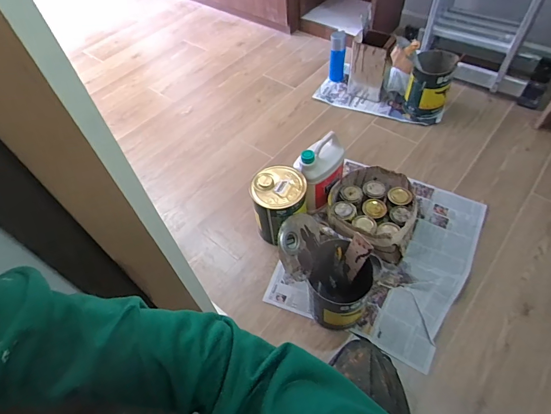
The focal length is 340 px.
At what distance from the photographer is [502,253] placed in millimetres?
1049

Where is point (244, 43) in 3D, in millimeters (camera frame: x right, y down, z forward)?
(-171, -910, 1924)

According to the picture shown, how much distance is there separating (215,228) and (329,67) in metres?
0.984

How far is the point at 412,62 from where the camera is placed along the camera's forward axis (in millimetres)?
1278

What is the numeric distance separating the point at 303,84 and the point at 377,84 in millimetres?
346

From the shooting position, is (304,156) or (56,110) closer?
(56,110)

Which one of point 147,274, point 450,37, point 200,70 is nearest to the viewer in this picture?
point 147,274

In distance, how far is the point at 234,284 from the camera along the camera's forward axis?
41.68 inches

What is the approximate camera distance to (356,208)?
3.564 ft

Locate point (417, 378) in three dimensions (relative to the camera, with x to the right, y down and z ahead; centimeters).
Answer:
(36.0, 43.6, 87.7)

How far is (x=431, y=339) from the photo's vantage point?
0.925 m

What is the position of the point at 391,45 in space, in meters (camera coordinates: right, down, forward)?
(0.438, -0.608, 1.298)

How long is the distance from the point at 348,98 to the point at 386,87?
205mm

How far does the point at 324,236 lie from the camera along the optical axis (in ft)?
3.391

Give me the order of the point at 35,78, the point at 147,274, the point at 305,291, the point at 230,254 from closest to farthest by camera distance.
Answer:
1. the point at 35,78
2. the point at 147,274
3. the point at 305,291
4. the point at 230,254

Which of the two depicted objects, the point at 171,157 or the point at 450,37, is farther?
the point at 450,37

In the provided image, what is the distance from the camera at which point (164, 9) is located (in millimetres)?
2229

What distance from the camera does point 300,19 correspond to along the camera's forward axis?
6.329ft

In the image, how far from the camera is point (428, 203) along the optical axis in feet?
3.907

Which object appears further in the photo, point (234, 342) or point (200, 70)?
point (200, 70)

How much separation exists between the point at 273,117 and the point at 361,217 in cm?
67.4

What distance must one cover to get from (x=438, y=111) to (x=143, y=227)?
4.327 feet

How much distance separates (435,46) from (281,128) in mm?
913
